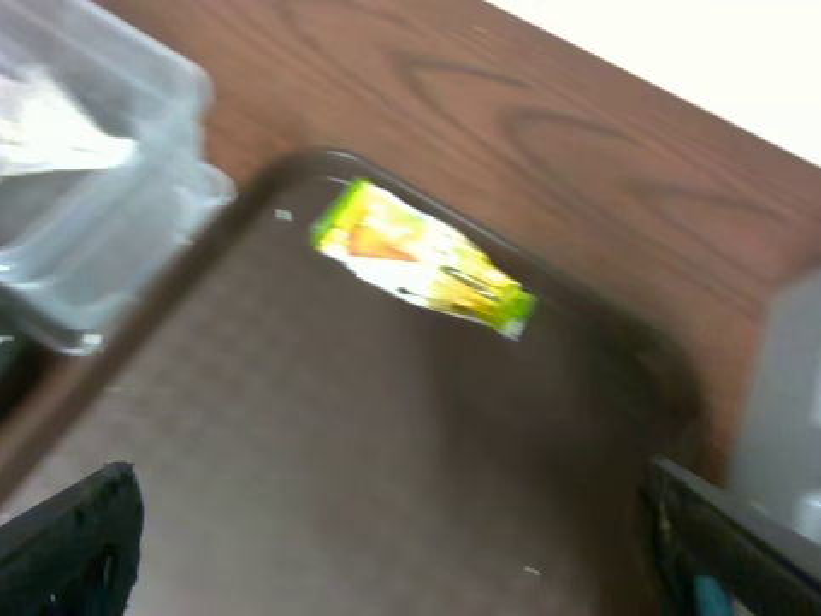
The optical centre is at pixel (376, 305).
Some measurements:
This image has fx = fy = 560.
Operator: Report x, y, z in centimetres for the yellow-green wrapper, relative to the camera, with axes x right, y down, z forward.
Robot: (1.1, -3.6, 33.1)
